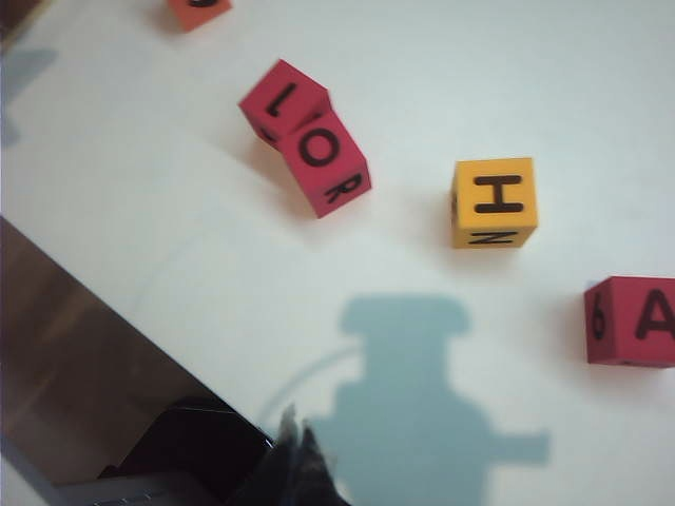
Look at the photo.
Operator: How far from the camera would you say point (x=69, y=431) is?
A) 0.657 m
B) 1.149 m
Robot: B
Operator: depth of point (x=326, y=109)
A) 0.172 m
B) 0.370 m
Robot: B
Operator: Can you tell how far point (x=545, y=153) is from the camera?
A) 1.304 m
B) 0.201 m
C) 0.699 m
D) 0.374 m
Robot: D
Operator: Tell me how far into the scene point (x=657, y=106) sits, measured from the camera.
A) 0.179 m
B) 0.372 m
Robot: B
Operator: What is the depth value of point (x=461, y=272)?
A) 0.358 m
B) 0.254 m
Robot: A
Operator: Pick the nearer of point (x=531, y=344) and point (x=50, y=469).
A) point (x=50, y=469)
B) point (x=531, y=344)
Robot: B
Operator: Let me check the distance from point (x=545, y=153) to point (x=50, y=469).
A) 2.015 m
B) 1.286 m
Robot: B
